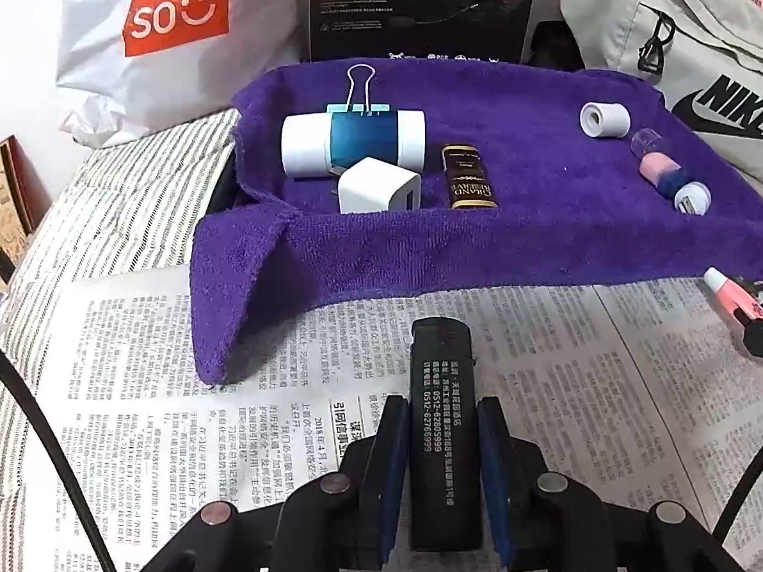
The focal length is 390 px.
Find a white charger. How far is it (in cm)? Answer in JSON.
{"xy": [381, 187], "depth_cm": 15.9}
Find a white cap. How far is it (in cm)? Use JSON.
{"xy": [605, 120], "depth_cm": 25.8}
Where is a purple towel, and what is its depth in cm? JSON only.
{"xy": [512, 254], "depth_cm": 15.5}
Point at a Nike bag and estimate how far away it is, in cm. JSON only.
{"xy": [723, 82], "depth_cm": 25.4}
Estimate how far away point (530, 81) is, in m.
0.28
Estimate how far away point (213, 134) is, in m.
0.25
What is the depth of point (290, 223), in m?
0.13
